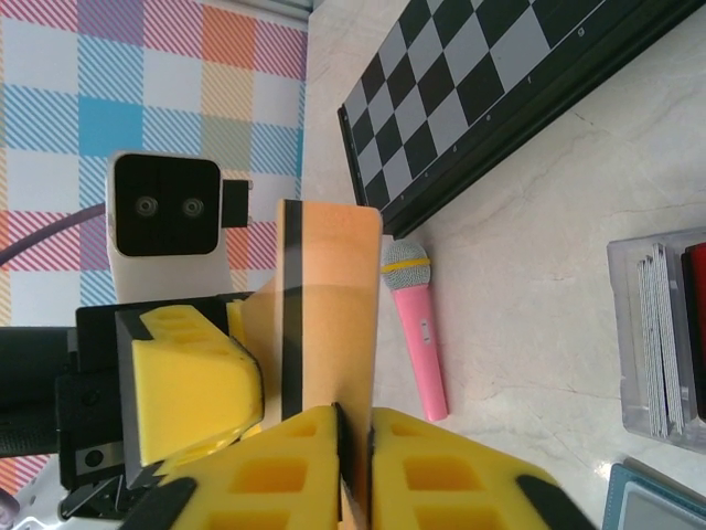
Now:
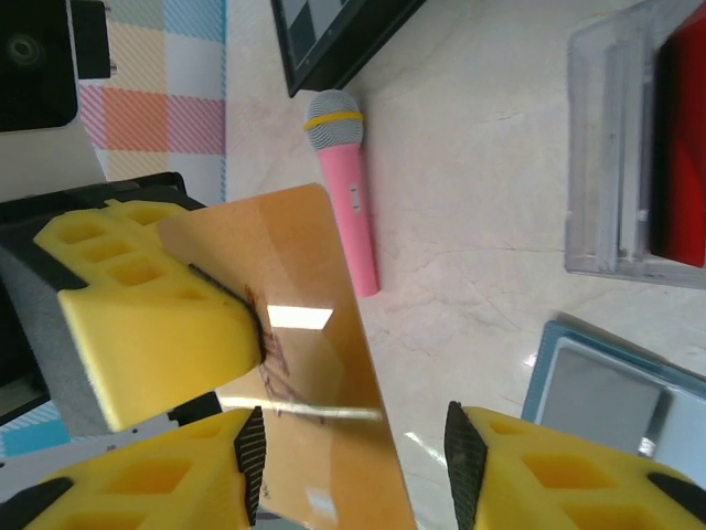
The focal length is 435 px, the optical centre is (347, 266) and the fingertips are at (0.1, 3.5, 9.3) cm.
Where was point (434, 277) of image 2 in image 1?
[501, 408]
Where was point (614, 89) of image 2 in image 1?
[648, 294]
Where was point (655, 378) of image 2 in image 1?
out of view
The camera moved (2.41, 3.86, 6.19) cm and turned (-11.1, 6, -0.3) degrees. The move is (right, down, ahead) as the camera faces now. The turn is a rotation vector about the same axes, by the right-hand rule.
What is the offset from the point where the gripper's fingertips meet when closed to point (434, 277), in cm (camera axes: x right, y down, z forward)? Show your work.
Same point in image 1: (501, 408)
Lens distortion: small
With the camera's turn undone = (501, 408) rotated by (11.1, -6, 0.3) degrees = (446, 317)
Parallax in y = 317 − 277 = 40 px
Pixels from centre = 317 − 266 = 51 px
Depth = (focal length × move down − pixels from centre × move ahead) ÷ parallax = (435 × 3.86 − 51 × 6.19) ÷ 40 = (1679.1 − 315.69) ÷ 40 = 1363.41 ÷ 40 = 34.1 cm
Right of the camera = (x − centre x) × depth ÷ focal length = (434 − 347) × 34.1 ÷ 435 = 6.8 cm
Down from the camera = (y − centre y) × depth ÷ focal length = (277 − 266) × 34.1 ÷ 435 = 0.9 cm
Offset = (right, down, depth) − fingertips = (6.8, 0.9, 34.1) − (0.1, 3.5, 9.3) = (6.7, -2.6, 24.8) cm
If I closed now, would that point be between the fingertips? no
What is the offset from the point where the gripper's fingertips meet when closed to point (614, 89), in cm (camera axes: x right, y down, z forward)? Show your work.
Same point in image 1: (648, 294)
Lens distortion: small
With the camera's turn undone = (648, 294) rotated by (11.1, -6, 0.3) degrees = (586, 212)
Parallax in y = 212 − 89 = 123 px
Pixels from centre = 212 − 266 = -54 px
Depth = (focal length × move down − pixels from centre × move ahead) ÷ parallax = (435 × 3.86 − (-54) × 6.19) ÷ 123 = (1679.1 − (-334.26)) ÷ 123 = 2013.36 ÷ 123 = 16.4 cm
Right of the camera = (x − centre x) × depth ÷ focal length = (614 − 347) × 16.4 ÷ 435 = 10.1 cm
Down from the camera = (y − centre y) × depth ÷ focal length = (89 − 266) × 16.4 ÷ 435 = -6.7 cm
Offset = (right, down, depth) − fingertips = (10.1, -6.7, 16.4) − (0.1, 3.5, 9.3) = (10.0, -10.2, 7.1) cm
If I closed now, would that point be between the fingertips? no
